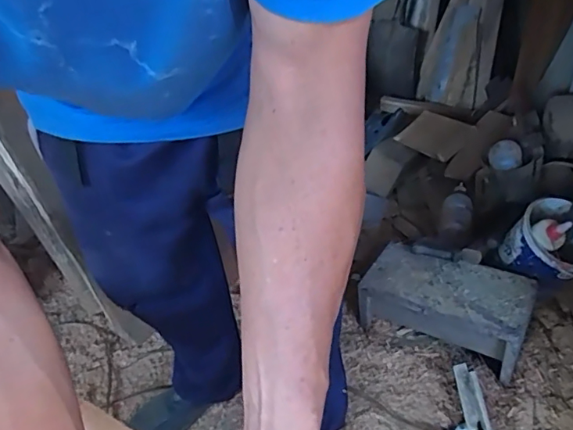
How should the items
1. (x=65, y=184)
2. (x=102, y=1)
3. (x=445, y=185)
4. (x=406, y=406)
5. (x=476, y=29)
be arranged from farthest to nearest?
(x=476, y=29)
(x=445, y=185)
(x=406, y=406)
(x=65, y=184)
(x=102, y=1)

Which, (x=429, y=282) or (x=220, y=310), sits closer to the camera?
(x=220, y=310)

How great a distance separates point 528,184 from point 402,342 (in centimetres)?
60.6

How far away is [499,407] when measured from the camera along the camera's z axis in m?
0.977

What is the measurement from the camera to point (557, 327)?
3.545 feet

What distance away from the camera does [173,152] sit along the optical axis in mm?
579

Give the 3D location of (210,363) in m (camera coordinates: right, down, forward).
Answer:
(-0.158, 0.316, 1.049)

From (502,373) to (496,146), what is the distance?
0.655 m

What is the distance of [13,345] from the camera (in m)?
0.316

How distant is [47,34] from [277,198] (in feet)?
0.471

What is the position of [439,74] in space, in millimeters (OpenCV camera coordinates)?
(687, -620, 2231)

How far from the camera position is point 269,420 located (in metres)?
0.320

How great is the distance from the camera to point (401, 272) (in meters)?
1.143

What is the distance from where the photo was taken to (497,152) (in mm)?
1365

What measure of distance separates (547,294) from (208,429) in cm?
83.6

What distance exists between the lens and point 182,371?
3.391ft

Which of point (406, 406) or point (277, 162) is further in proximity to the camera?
point (406, 406)

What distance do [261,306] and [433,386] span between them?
0.854m

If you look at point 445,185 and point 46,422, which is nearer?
point 46,422

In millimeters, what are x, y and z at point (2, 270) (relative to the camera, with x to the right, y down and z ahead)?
(-173, 35, 318)

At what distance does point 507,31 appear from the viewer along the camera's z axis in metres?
2.210

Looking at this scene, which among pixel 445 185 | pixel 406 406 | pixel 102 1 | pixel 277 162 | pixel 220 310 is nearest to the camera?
pixel 102 1
